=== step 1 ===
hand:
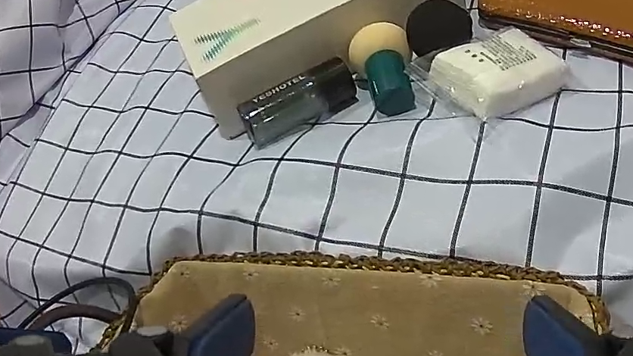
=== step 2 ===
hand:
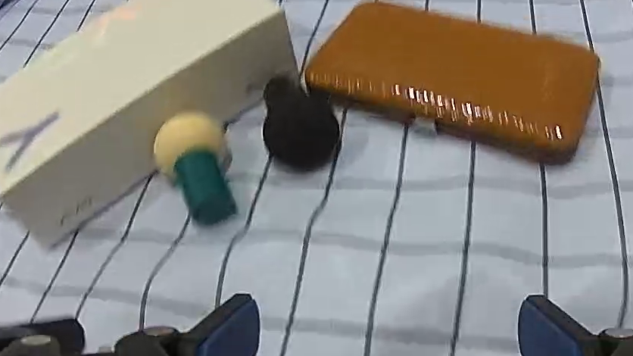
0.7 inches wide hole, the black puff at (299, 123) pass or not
No
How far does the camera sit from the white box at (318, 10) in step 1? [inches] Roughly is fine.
Around 13 inches
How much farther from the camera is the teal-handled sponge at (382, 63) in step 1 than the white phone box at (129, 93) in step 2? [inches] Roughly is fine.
2 inches
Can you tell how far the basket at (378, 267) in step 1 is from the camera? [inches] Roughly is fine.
Around 10 inches
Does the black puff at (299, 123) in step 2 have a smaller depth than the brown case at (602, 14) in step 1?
Yes
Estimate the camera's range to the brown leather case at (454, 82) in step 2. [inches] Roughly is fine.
Around 11 inches
